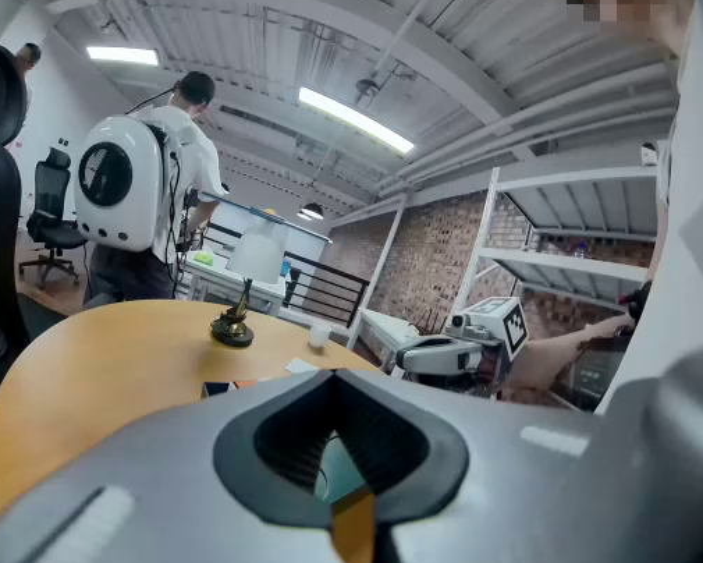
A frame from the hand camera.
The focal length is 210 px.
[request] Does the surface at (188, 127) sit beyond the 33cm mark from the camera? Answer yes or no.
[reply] yes
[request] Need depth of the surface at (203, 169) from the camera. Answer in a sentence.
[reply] The z-distance from the camera to the surface at (203, 169) is 68.5cm.
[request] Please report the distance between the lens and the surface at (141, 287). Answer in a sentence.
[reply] The surface at (141, 287) is at a depth of 63.5cm.
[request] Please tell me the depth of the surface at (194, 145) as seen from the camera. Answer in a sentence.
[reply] The surface at (194, 145) is at a depth of 62.0cm.
